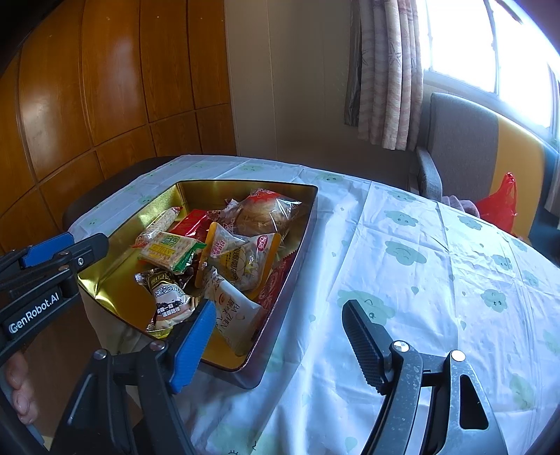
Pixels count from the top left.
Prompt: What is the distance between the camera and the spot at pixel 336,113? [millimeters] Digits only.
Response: 1164

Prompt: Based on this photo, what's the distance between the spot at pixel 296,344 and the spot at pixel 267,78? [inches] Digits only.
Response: 66.1

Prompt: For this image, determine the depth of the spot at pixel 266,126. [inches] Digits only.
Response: 59.0

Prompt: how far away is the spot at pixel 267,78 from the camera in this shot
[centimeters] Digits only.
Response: 123.1

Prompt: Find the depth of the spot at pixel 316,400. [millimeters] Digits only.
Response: 141

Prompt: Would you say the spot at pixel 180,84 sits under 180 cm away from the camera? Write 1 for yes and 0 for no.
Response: 1

